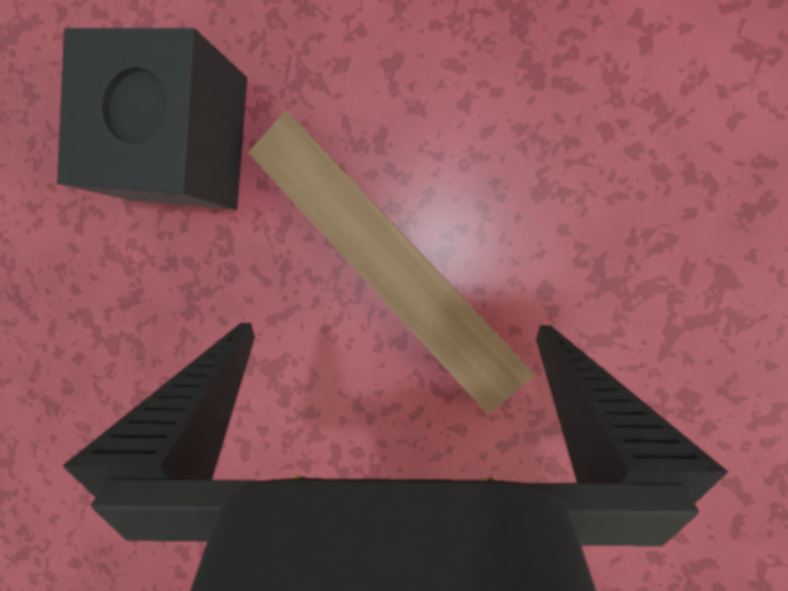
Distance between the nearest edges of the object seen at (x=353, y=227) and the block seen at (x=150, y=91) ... 1.1 cm
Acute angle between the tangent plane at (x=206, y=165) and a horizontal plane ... 90°
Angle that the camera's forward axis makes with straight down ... 10°
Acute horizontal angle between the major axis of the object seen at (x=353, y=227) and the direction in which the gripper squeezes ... 46°
